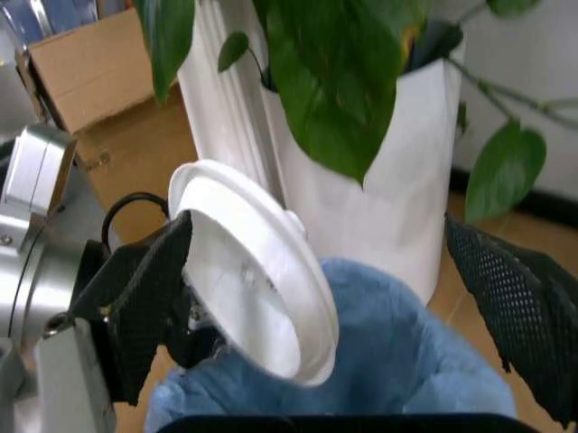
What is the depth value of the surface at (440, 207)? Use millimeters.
574 mm

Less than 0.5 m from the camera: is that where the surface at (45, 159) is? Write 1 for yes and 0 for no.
1

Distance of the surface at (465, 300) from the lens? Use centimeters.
65.2 cm

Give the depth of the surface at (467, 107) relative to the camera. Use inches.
31.2 in

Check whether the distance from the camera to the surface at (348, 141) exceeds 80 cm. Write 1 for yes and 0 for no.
0

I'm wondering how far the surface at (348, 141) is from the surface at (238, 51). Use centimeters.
31.8 cm

